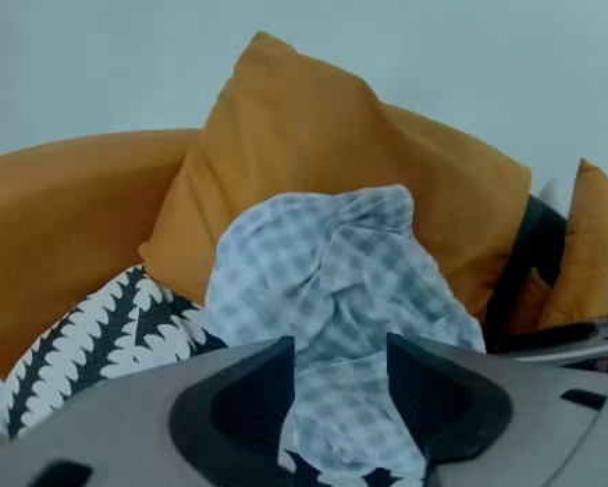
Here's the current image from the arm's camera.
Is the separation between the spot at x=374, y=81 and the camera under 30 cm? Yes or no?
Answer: no
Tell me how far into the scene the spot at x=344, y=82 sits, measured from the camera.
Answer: approx. 0.22 m
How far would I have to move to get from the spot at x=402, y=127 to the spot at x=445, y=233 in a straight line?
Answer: approx. 0.14 m
